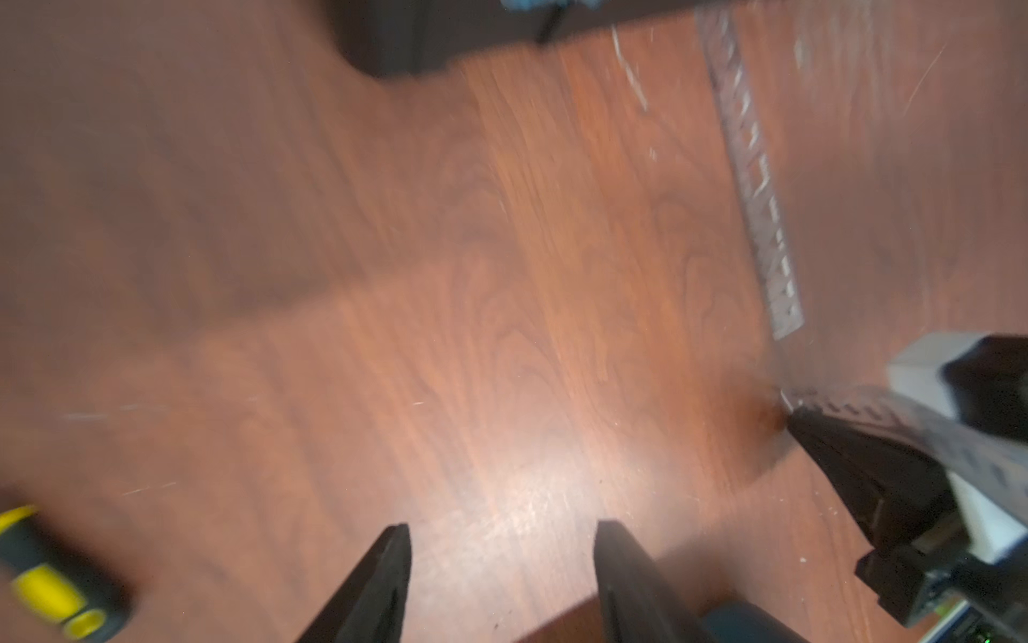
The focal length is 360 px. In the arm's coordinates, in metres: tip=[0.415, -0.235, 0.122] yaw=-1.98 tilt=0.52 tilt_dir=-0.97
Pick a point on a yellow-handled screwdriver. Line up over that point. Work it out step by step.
Yellow-handled screwdriver: pixel (83, 601)
Where the gripper would land: (451, 418)
Gap right in the image ≈ -0.150 m
Gap up in the image ≈ -0.053 m
Image right, in the arm's axes = (cos(yaw), sin(yaw)) = (cos(-1.98), sin(-1.98)) = (-0.398, -0.917)
Image up, in the arm's axes = (-sin(yaw), cos(yaw)) = (0.917, -0.398)
Move = gap right * image right + gap up * image up = -0.150 * (-0.398, -0.917) + (-0.053) * (0.917, -0.398) = (0.011, 0.159) m
New position = tip + move = (0.415, -0.235) + (0.011, 0.159) = (0.426, -0.076) m
Distance to move = sqrt(0.011^2 + 0.159^2) = 0.159 m
Lined up before moving (within 0.02 m)? 0.159 >= 0.02, so no
